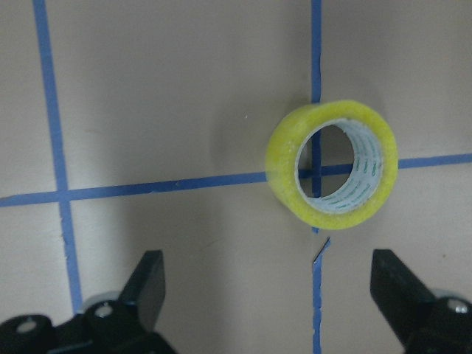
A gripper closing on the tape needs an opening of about 12 centimetres.
